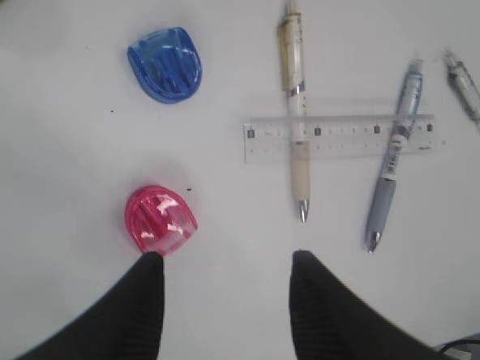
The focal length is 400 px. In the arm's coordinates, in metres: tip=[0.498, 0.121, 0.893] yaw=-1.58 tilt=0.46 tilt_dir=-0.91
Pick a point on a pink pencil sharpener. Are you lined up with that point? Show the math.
Pink pencil sharpener: pixel (161, 220)
Going straight down, the gripper lands at: (153, 214)
Error right in the picture ≈ 0.005 m
Error up in the picture ≈ -0.003 m
Picture right, in the arm's axes = (cos(yaw), sin(yaw)) = (cos(-1.58), sin(-1.58)) = (-0.009, -1.000)
Picture up, in the arm's axes = (-sin(yaw), cos(yaw)) = (1.000, -0.009)
Move = error right × picture right + error up × picture up = 0.005 × (-0.009, -1.000) + (-0.003) × (1.000, -0.009) = (-0.003, -0.005) m
New position = tip + move = (0.498, 0.121) + (-0.003, -0.005) = (0.495, 0.116) m
Length of the move = √((-0.003)² + (-0.005)²) = 0.006 m
Lined up (within 0.02 m)? 0.006 < 0.02, so yes
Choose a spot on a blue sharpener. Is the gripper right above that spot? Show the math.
Blue sharpener: pixel (165, 64)
Going straight down, the gripper lands at: (153, 214)
Error right in the picture ≈ 0.008 m
Error up in the picture ≈ 0.084 m
Picture right, in the arm's axes = (cos(yaw), sin(yaw)) = (cos(-1.58), sin(-1.58)) = (-0.009, -1.000)
Picture up, in the arm's axes = (-sin(yaw), cos(yaw)) = (1.000, -0.009)
Move = error right × picture right + error up × picture up = 0.008 × (-0.009, -1.000) + 0.084 × (1.000, -0.009) = (0.084, -0.009) m
New position = tip + move = (0.498, 0.121) + (0.084, -0.009) = (0.582, 0.112) m
Length of the move = √(0.084² + (-0.009)²) = 0.084 m
Lined up (within 0.02 m)? 0.084 ≥ 0.02, so no
